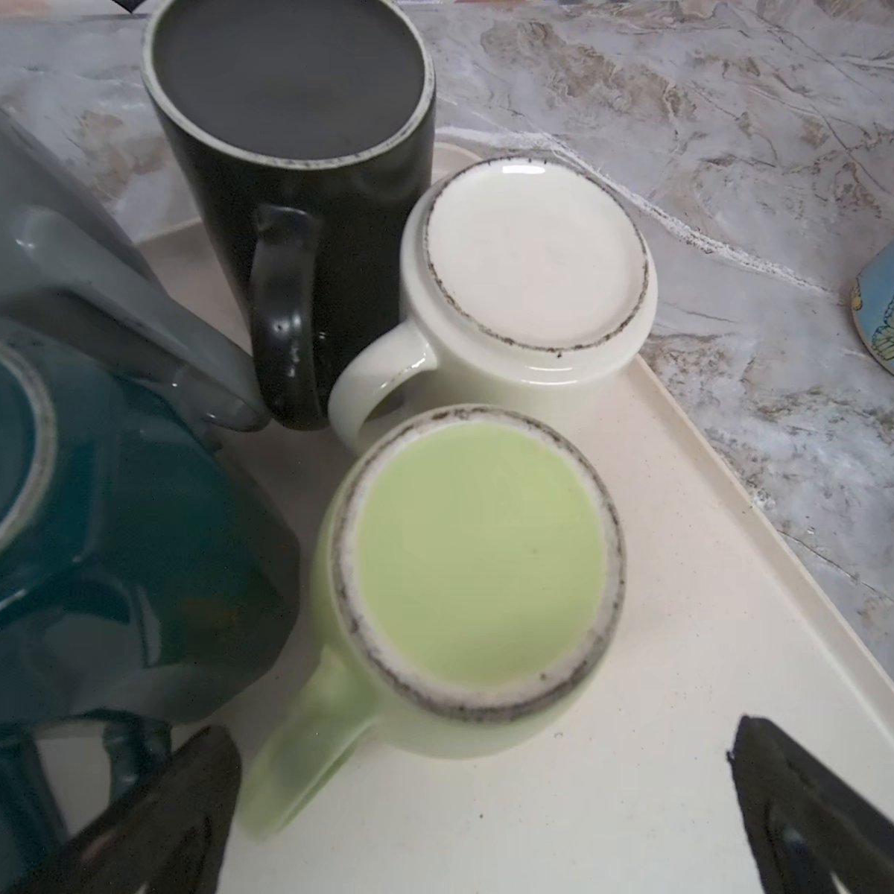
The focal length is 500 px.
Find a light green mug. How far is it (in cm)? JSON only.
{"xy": [470, 560], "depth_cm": 9.4}
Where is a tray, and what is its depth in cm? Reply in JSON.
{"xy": [604, 808], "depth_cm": 17.5}
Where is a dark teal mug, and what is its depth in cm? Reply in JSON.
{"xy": [33, 566], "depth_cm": 7.6}
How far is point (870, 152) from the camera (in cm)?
33.2
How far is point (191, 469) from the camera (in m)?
0.107
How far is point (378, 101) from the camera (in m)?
0.137
